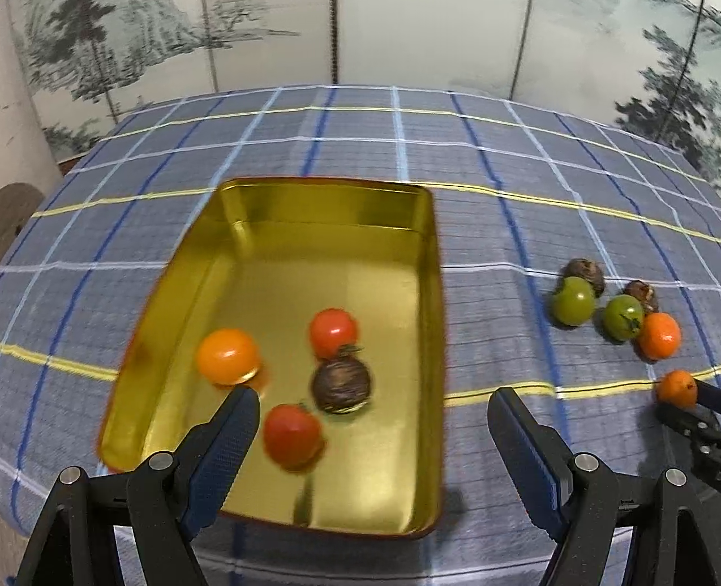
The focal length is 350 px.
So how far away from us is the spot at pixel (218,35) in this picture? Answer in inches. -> 32.3 in from the camera.
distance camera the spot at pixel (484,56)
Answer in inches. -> 28.6 in, roughly.
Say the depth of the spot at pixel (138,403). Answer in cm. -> Roughly 17.1 cm from the viewpoint.
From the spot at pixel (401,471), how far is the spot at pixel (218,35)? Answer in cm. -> 122.8 cm
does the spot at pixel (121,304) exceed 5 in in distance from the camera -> yes
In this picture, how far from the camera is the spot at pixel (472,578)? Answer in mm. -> Its depth is about 133 mm.
